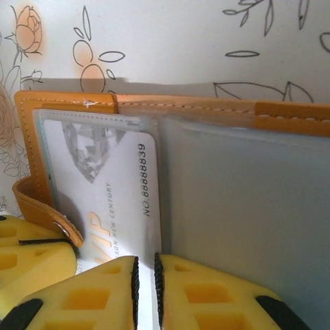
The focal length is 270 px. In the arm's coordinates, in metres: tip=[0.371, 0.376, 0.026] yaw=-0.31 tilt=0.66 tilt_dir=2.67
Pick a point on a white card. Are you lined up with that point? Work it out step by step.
White card: pixel (114, 186)
Where the gripper would land if lowered vertically: (153, 261)
Gap right in the image ~ -0.015 m
Gap up in the image ~ 0.026 m
Image right, in the arm's axes = (cos(yaw), sin(yaw)) = (cos(-0.31), sin(-0.31)) = (0.952, -0.305)
Image up, in the arm's axes = (-sin(yaw), cos(yaw)) = (0.305, 0.952)
Move = gap right * image right + gap up * image up = -0.015 * (0.952, -0.305) + 0.026 * (0.305, 0.952) = (-0.006, 0.029) m
Goal = tip + move = (0.371, 0.376) + (-0.006, 0.029) = (0.365, 0.405) m
Length of the move = sqrt((-0.006)**2 + 0.029**2) = 0.030 m
Lined up (within 0.02 m)? 0.030 >= 0.02, so no
